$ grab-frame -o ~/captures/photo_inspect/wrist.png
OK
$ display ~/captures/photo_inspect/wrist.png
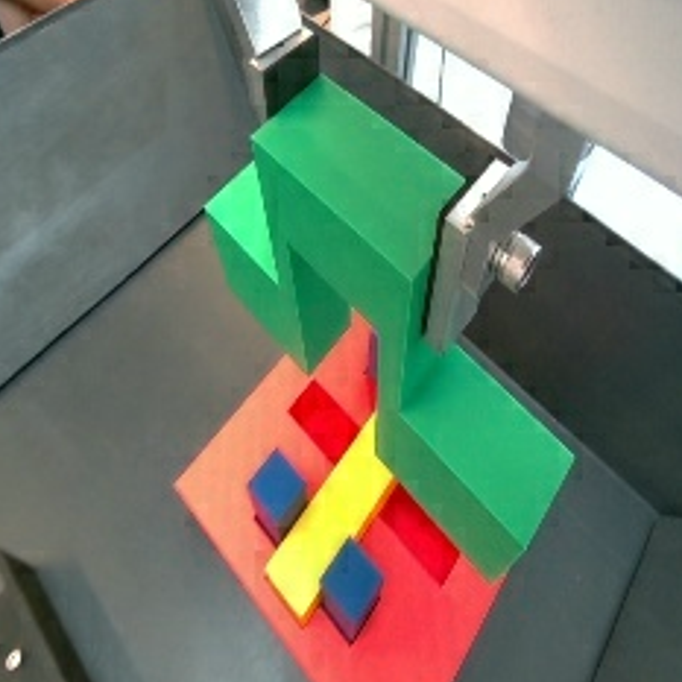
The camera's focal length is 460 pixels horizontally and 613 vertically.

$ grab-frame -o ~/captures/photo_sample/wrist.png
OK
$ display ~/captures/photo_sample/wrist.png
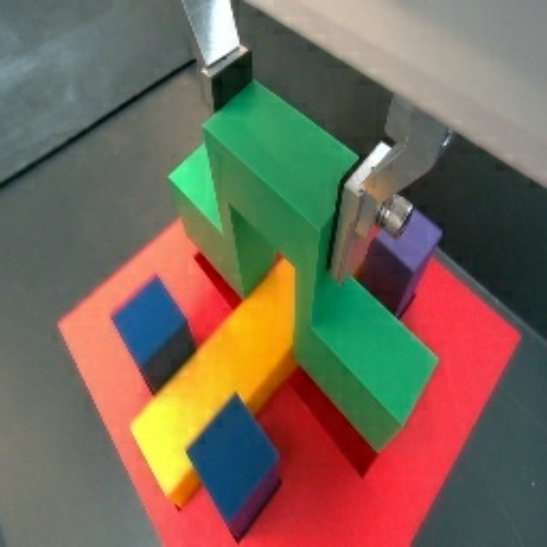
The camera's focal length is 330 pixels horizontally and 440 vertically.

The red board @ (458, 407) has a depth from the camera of 20.5 cm.
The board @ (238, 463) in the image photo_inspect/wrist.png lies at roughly 37.8 cm from the camera.
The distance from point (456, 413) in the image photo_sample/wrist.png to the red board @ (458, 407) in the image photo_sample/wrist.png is 0.4 cm.
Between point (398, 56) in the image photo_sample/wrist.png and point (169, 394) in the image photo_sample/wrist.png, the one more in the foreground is point (398, 56) in the image photo_sample/wrist.png.
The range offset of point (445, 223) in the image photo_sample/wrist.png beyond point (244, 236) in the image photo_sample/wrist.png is 12.1 cm.
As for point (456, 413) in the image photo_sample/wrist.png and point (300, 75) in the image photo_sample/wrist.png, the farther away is point (300, 75) in the image photo_sample/wrist.png.
